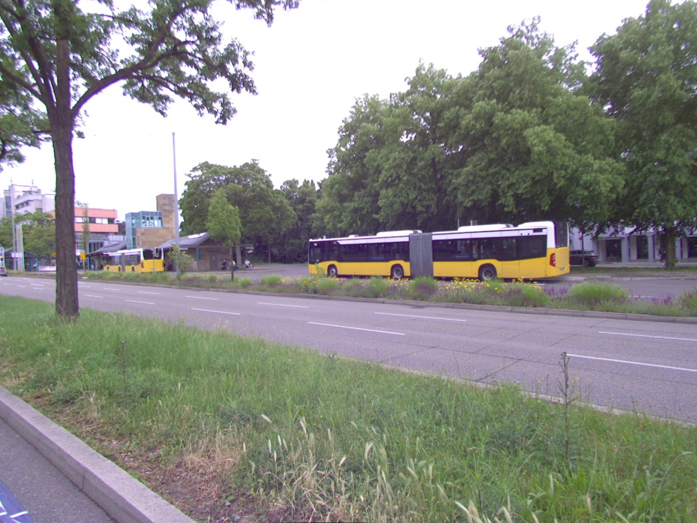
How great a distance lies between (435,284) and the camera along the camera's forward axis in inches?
668

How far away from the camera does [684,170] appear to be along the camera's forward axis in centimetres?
2338

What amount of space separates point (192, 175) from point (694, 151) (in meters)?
43.5

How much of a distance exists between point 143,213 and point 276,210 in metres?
25.4

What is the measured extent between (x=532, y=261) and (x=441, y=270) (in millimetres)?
5175

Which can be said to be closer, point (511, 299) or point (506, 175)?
point (511, 299)

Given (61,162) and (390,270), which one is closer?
(61,162)

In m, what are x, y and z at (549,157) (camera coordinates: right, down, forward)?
(10.04, -5.04, 22.30)

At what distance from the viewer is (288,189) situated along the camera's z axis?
72140 millimetres

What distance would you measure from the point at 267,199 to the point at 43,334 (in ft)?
134

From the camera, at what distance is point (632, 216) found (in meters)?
27.8

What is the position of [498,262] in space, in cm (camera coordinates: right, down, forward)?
(790, 2, 2337)

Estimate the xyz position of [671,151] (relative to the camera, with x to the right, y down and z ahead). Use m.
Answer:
(16.98, -5.65, 23.75)

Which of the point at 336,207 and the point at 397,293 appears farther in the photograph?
the point at 336,207

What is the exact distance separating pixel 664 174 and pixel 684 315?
17.9 meters

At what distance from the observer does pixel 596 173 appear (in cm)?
2228

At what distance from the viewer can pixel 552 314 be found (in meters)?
13.0

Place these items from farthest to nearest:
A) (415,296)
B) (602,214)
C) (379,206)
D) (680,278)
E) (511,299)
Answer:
(379,206) > (602,214) > (680,278) > (415,296) > (511,299)

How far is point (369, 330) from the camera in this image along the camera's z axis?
31.9 feet

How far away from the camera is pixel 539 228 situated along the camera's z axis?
2191 cm

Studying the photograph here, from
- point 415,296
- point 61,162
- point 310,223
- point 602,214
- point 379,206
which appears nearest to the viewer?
point 61,162

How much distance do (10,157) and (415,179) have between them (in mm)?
22889

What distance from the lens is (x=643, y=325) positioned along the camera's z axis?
10.4 meters
